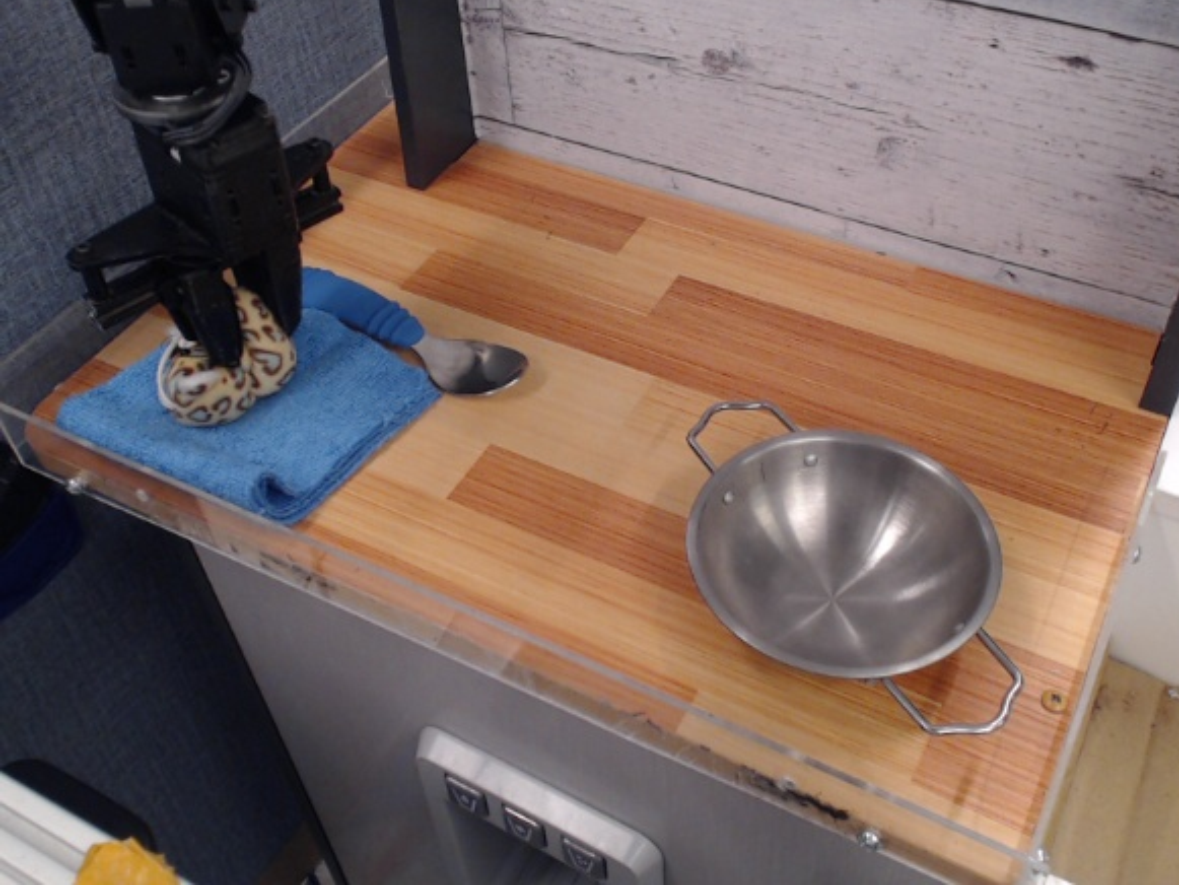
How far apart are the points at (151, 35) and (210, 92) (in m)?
0.025
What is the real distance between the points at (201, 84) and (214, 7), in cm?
2.6
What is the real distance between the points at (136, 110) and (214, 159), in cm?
3.0
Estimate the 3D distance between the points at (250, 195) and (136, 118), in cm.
4.1
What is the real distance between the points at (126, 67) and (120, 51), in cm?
0.6
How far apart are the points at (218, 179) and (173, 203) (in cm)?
3.8
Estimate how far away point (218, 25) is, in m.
0.389
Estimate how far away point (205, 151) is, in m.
0.386
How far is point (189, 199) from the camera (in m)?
0.410
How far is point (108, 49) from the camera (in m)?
0.387
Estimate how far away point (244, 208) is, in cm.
40.7
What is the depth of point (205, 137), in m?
0.388
